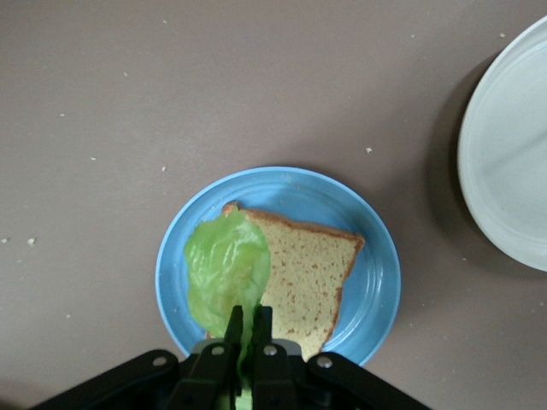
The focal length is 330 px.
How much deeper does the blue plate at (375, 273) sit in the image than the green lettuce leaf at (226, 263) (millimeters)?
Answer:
approx. 101mm
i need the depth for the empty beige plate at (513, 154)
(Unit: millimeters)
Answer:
approx. 258mm
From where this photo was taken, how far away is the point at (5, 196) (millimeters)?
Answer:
approx. 294mm
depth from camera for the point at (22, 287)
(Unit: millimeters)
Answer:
approx. 309mm
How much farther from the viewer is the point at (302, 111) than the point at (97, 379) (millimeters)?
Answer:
approx. 168mm
